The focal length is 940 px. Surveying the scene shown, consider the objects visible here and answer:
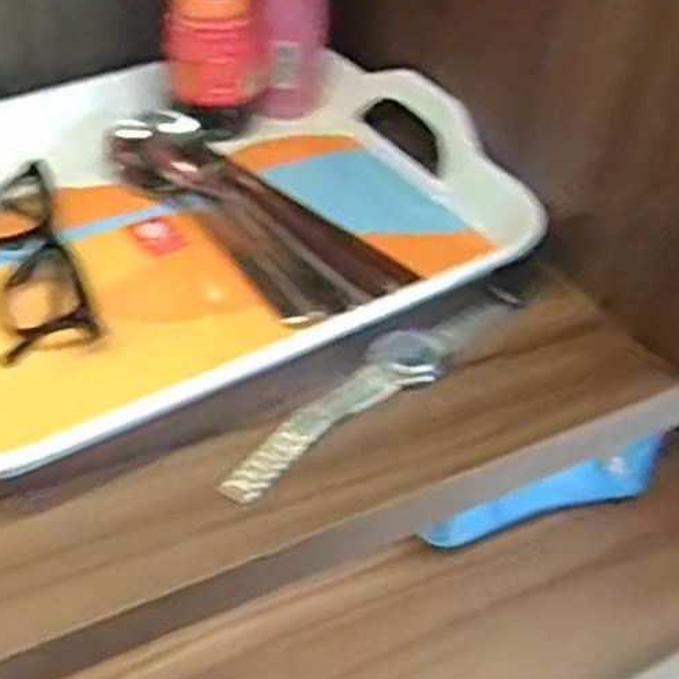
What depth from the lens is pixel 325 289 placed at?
50.2 cm

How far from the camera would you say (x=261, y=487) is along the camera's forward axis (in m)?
0.415

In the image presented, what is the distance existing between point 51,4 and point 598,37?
0.341 m

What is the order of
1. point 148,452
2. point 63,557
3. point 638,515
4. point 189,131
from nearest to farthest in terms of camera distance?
point 63,557 → point 148,452 → point 189,131 → point 638,515

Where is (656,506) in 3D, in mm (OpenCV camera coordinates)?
(309, 164, 928)

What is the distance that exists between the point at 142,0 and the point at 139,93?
0.057m

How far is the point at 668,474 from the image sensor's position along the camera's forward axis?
3.074 ft

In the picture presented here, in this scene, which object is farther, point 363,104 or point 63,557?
point 363,104

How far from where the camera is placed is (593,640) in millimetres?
895

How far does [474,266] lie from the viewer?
0.488 m

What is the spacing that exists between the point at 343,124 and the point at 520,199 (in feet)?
0.486

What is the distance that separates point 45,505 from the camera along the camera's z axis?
1.289ft

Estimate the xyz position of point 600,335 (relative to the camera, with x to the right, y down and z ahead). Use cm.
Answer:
(13.8, -0.2, 50.9)

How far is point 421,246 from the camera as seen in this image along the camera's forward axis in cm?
53.1

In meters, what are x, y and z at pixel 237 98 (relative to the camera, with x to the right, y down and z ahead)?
(-0.063, -0.148, 0.591)

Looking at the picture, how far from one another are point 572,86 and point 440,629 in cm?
48.2

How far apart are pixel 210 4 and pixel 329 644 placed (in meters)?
0.541

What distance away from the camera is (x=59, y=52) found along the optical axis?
587mm

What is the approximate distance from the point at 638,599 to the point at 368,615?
27.2 cm

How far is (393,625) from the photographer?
0.847m

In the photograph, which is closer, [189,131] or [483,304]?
[483,304]

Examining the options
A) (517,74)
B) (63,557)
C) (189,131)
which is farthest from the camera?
(517,74)
